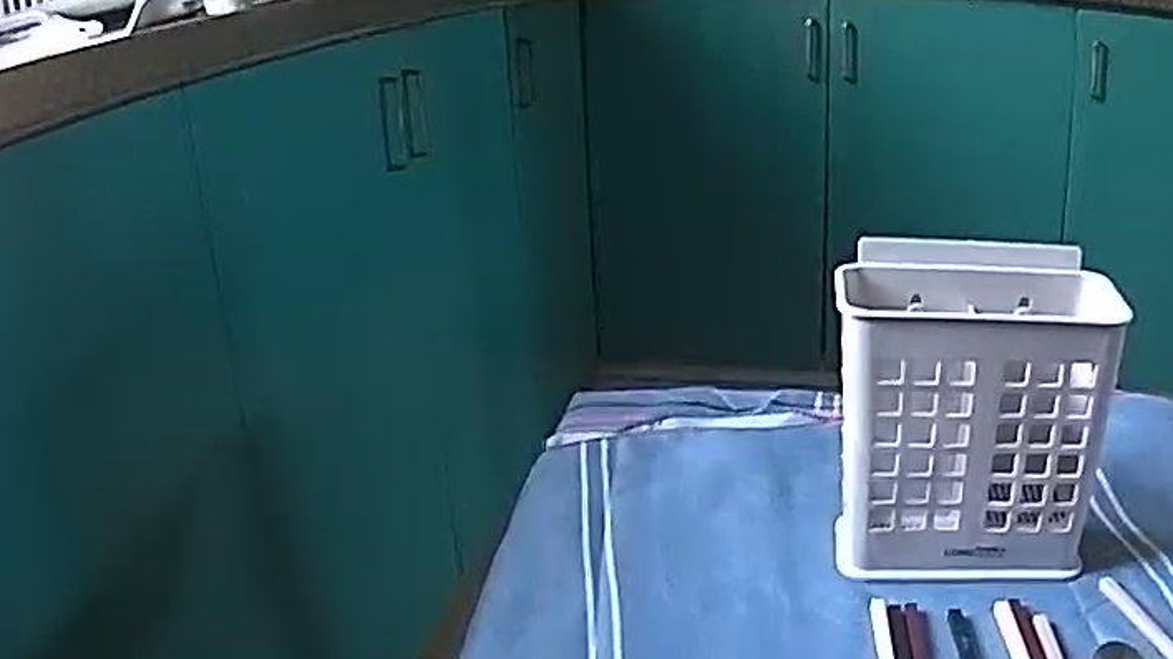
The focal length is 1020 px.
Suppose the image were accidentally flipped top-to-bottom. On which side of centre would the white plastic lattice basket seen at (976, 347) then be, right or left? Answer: right
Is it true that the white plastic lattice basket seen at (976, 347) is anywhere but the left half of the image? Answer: yes
